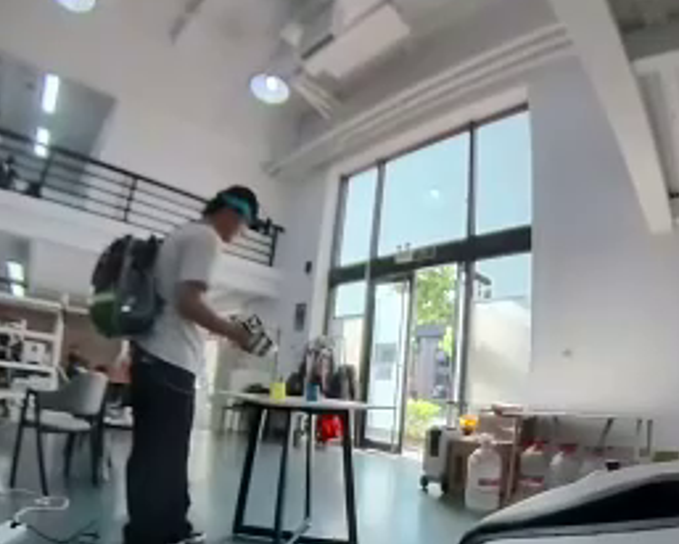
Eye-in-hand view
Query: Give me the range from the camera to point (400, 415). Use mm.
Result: roughly 4714 mm
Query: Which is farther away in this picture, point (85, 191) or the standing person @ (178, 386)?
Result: point (85, 191)
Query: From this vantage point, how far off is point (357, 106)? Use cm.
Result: roughly 593.7 cm
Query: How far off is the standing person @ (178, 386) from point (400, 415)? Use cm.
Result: roughly 374.1 cm
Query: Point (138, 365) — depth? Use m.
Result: roughly 1.498 m
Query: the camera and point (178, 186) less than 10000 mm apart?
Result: yes
